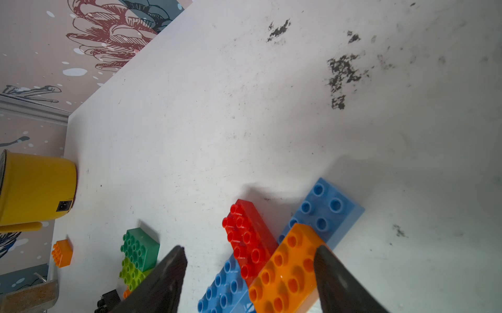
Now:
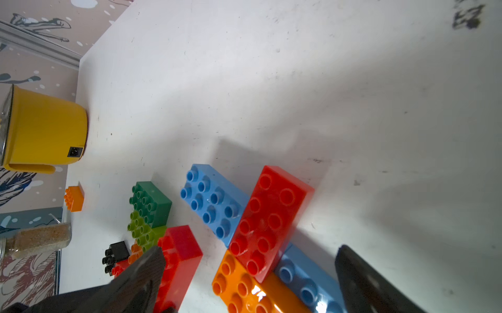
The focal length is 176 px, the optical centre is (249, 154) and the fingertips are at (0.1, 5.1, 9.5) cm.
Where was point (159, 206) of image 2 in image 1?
[148, 251]
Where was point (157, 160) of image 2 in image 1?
[145, 207]
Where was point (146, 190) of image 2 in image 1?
[135, 237]
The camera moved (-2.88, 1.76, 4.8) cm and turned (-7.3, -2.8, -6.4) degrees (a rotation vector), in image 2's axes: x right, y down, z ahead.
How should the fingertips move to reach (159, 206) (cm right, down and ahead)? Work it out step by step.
In image 1: (148, 251)
Lens distortion: small
Corrected for the turn = (148, 251) rotated by (7.3, 2.8, 6.4) degrees = (156, 211)
Shift in y = 211 - 206 = 5 px, too small to triangulate
Depth ≈ 21.9 cm
Right of the camera ≈ -11.2 cm
Down from the camera ≈ 6.1 cm
Offset = (right, down, depth) - fingertips = (-11.2, 6.1, 21.9) - (0.1, 5.1, 9.5) = (-11.3, 1.0, 12.4) cm
Between the fingers? no
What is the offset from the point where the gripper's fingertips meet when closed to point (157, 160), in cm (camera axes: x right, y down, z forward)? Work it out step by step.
In image 1: (145, 207)
Lens distortion: small, but non-square pixels can throw off triangulation
Depth ≈ 26.0 cm
Right of the camera = (x - centre x) × depth / focal length = (157 - 249) × 26.0 / 176 = -13.6 cm
Down from the camera = (y - centre y) × depth / focal length = (160 - 154) × 26.0 / 176 = 0.9 cm
Offset = (right, down, depth) - fingertips = (-13.6, 0.9, 26.0) - (0.1, 5.1, 9.5) = (-13.7, -4.2, 16.5) cm
Between the fingers? no
